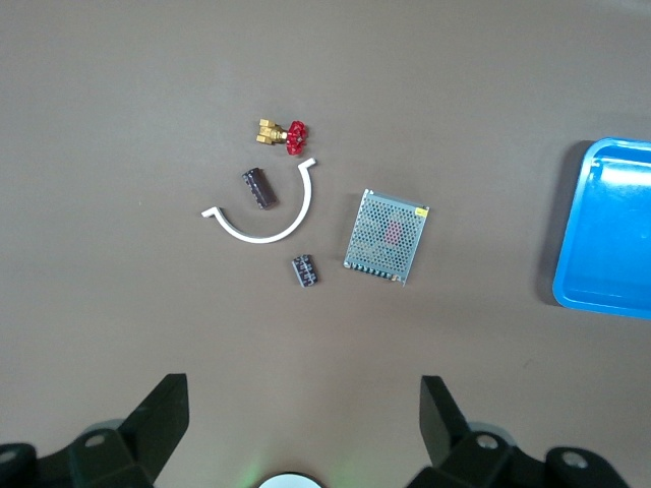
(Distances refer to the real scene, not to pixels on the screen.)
[INFO] measured distance pixel 552,289 to pixel 163,81: 711 mm
[INFO] estimated depth of pixel 408,408: 688 mm
[INFO] straight-line distance pixel 245,198 to pixel 507,384: 544 mm
[INFO] pixel 552,289 depth from viewpoint: 643 mm
[INFO] lens-to-pixel 507,384 distance: 673 mm
